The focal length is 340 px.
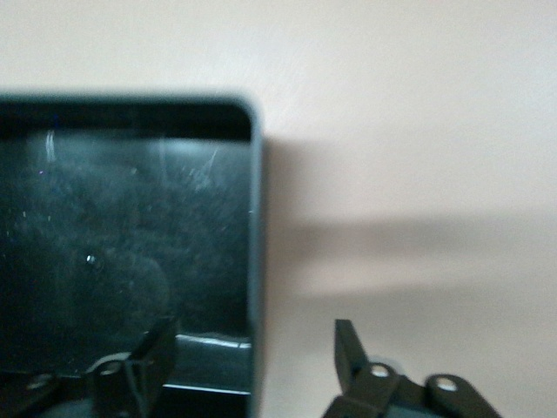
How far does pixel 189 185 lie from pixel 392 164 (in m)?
0.161

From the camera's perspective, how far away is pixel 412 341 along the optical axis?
0.882ft

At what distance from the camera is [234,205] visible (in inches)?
10.73

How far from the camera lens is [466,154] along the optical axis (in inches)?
9.78

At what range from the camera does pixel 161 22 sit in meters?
0.262

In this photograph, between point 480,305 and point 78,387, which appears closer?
point 78,387

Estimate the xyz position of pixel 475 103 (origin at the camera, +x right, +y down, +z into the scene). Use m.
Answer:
(0.142, -0.078, 0.244)

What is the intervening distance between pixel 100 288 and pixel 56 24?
0.222 meters

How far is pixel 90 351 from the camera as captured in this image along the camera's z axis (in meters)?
0.300

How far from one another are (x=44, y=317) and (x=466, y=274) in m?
0.362

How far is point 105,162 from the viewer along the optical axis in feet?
0.916

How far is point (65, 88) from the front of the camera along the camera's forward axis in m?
0.278

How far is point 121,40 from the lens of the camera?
267 mm

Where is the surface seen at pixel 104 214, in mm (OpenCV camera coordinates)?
(-149, 4, 284)

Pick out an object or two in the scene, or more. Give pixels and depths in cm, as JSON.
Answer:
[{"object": "box", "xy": [130, 219], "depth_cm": 28.1}]

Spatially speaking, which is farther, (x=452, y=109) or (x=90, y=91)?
(x=90, y=91)

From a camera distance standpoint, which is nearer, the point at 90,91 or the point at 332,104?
the point at 332,104

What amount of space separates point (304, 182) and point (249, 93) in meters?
0.081
